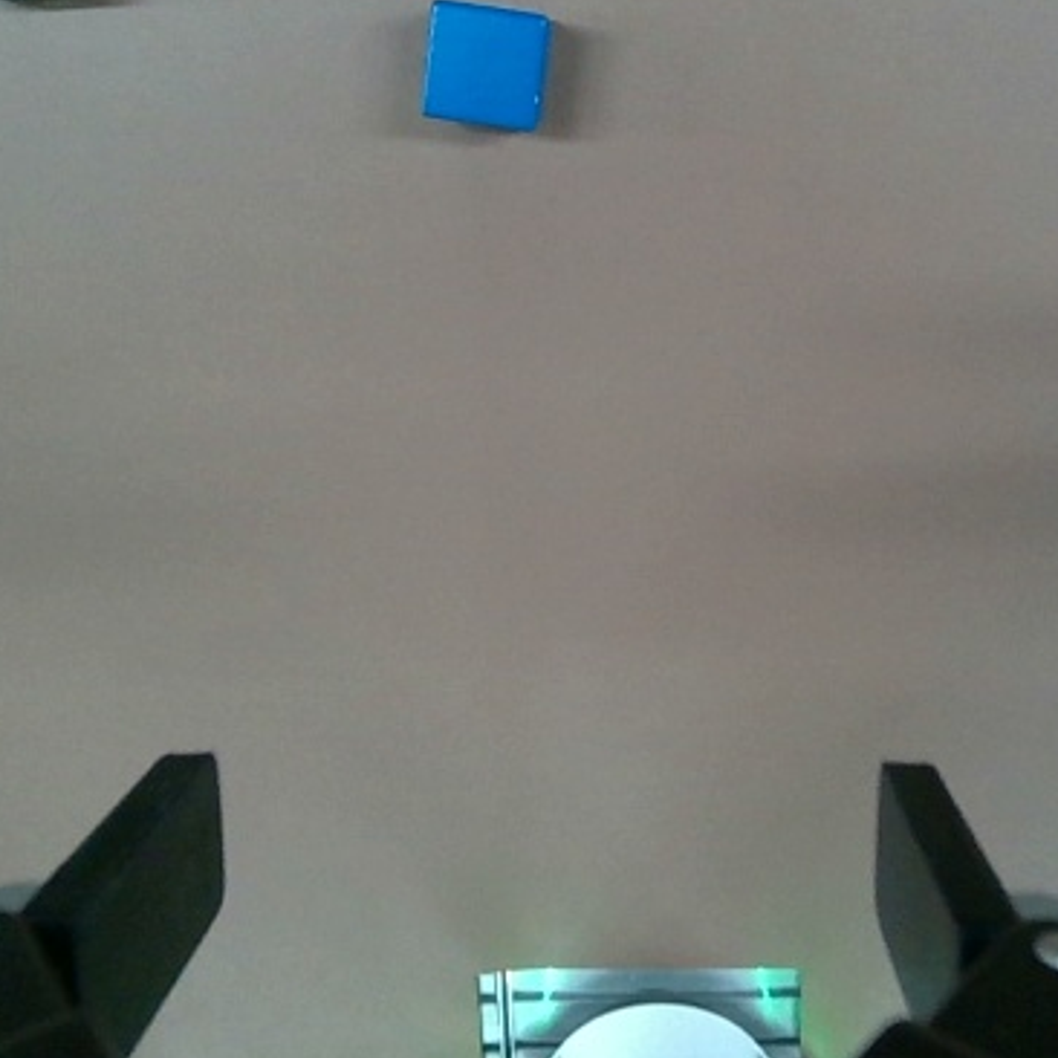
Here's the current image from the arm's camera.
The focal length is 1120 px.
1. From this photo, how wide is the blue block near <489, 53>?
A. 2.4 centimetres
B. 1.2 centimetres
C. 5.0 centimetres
C.
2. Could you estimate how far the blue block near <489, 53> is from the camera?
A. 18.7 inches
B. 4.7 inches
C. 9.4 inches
A.
